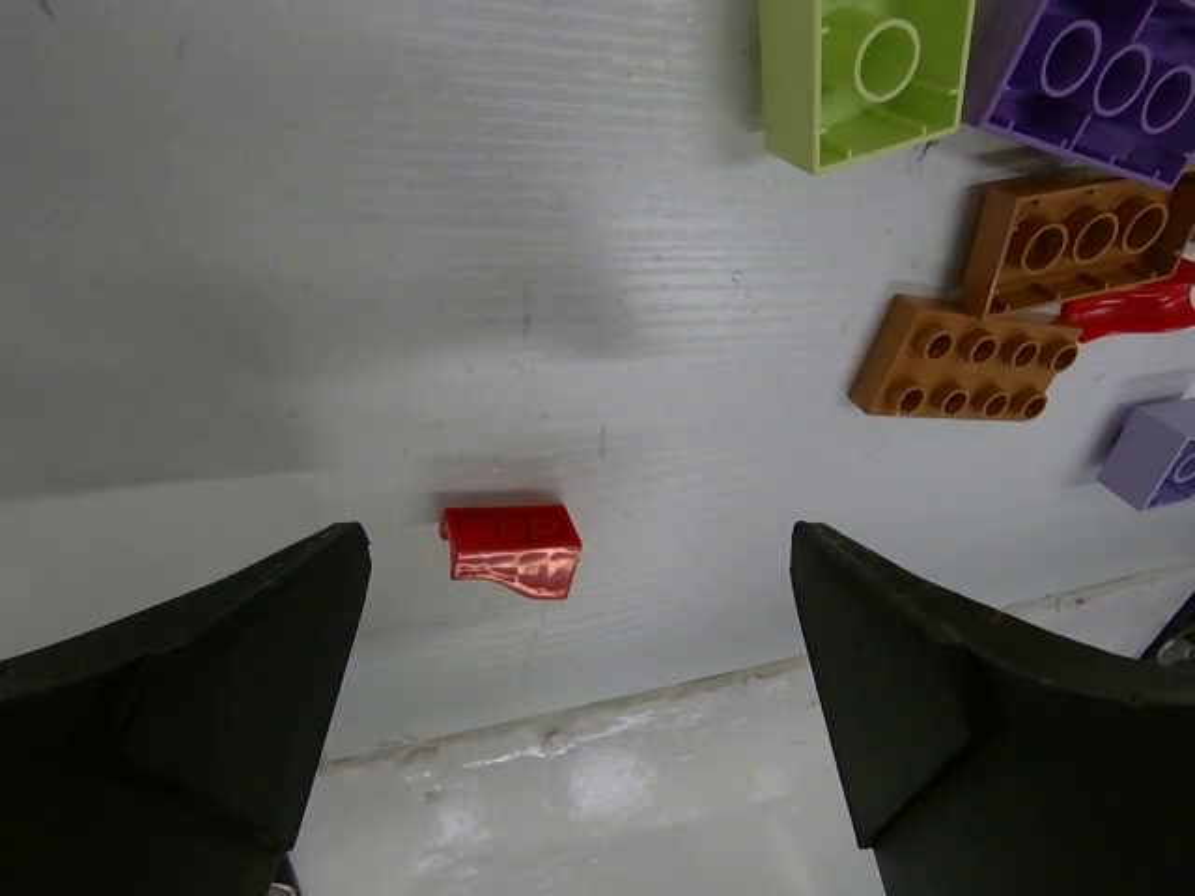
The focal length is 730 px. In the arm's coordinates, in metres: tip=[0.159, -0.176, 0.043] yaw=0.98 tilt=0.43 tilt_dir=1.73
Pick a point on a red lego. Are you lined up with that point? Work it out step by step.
Red lego: pixel (525, 549)
Where the gripper would land: (532, 447)
Error right in the image: about -0.005 m
Error up in the image: about -0.021 m
Image right, in the arm's axes = (cos(yaw), sin(yaw)) = (cos(0.98), sin(0.98)) = (0.557, 0.830)
Image up, in the arm's axes = (-sin(yaw), cos(yaw)) = (-0.830, 0.557)
Move = error right * image right + error up * image up = -0.005 * (0.557, 0.830) + (-0.021) * (-0.830, 0.557) = (0.015, -0.016) m
Target = tip + move = (0.159, -0.176) + (0.015, -0.016) = (0.174, -0.192) m
Distance to move = sqrt(0.015^2 + (-0.016)^2) = 0.022 m
Lined up (within 0.02 m)? 0.022 >= 0.02, so no
